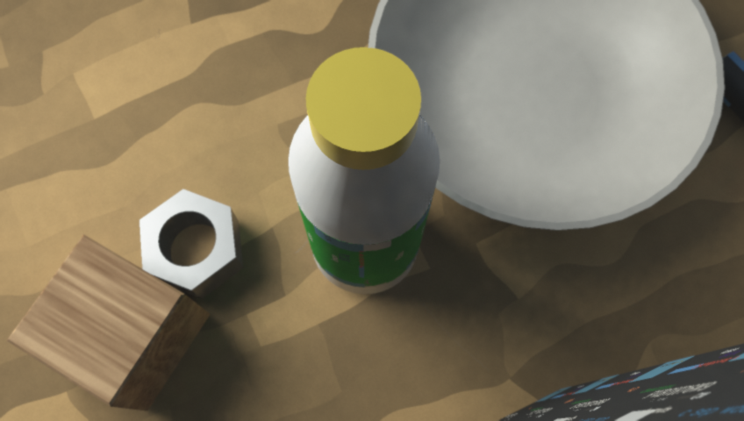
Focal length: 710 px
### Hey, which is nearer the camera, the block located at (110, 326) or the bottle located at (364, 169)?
the bottle

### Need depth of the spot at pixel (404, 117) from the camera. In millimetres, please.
184 mm

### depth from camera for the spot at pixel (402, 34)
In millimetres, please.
329 mm

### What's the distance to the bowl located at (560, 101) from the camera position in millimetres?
338 mm

